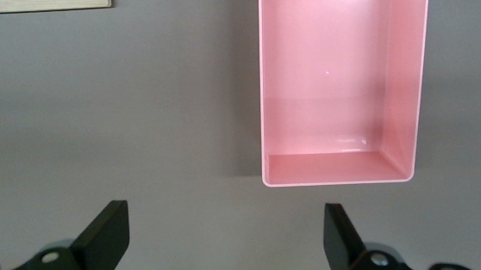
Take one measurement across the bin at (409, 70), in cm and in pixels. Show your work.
Real span: about 25.6 cm
Edge pixels: (260, 80), (422, 77)
Apparent span = sqrt((422 - 260)^2 + (80 - 77)^2) = 162 px
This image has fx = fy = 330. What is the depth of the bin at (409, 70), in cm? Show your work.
Distance from the camera = focal length * real span / apparent span = 330 * 25.6 / 162 = 52.1 cm
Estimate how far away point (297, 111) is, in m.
0.60
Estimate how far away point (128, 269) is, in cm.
66.4
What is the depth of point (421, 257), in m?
0.67
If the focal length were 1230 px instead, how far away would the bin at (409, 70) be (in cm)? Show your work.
Distance from the camera = focal length * real span / apparent span = 1230 * 25.6 / 162 = 194.4 cm
